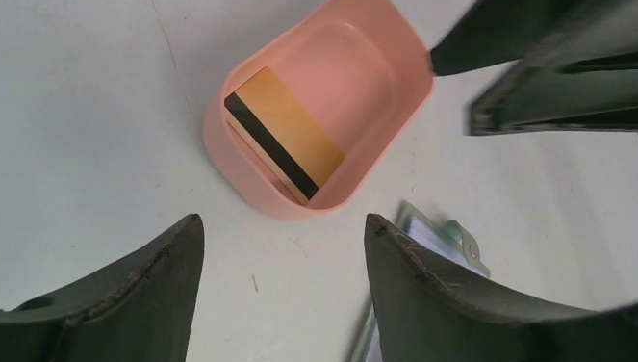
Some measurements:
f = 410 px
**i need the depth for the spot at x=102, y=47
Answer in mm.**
~231 millimetres

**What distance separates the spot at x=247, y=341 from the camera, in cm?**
~23.4 centimetres

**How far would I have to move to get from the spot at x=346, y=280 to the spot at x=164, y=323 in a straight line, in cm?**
~19.4 centimetres

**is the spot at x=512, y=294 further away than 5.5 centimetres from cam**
yes

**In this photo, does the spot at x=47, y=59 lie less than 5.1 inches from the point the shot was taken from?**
no

